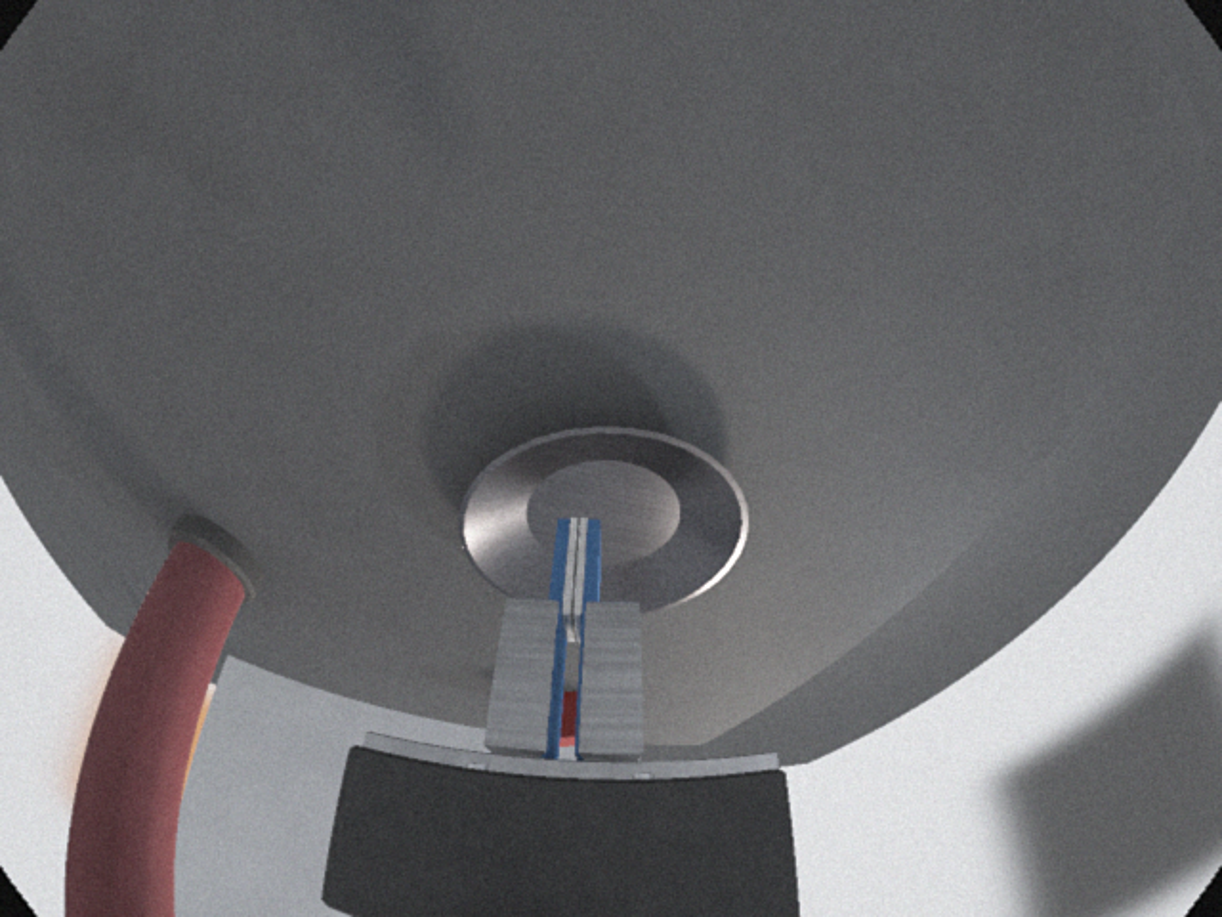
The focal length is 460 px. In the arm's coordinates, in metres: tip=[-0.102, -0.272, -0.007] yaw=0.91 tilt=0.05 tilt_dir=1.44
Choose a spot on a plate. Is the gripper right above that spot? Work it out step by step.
Plate: pixel (638, 507)
Spot straight below the gripper: (582, 438)
Offset right in the picture ≈ 0.027 m
Offset up in the picture ≈ -0.056 m
Picture right, in the arm's axes = (cos(yaw), sin(yaw)) = (cos(0.91), sin(0.91)) = (0.614, 0.790)
Picture up, in the arm's axes = (-sin(yaw), cos(yaw)) = (-0.790, 0.614)
Move = offset right × picture right + offset up × picture up = 0.027 × (0.614, 0.790) + (-0.056) × (-0.790, 0.614) = (0.061, -0.013) m
New position = tip + move = (-0.102, -0.272) + (0.061, -0.013) = (-0.041, -0.285) m
Length of the move = √(0.061² + (-0.013)²) = 0.062 m
Lined up (within 0.02 m)? 0.062 ≥ 0.02, so no
